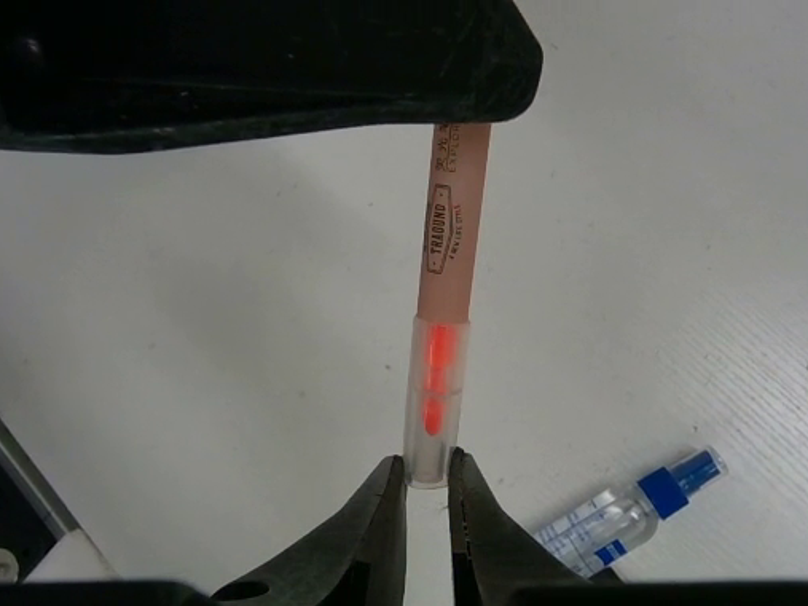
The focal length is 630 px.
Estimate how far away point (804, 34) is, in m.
0.341
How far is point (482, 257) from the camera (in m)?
0.366
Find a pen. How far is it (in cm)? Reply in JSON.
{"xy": [454, 176], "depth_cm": 12.0}
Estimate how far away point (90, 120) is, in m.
0.080
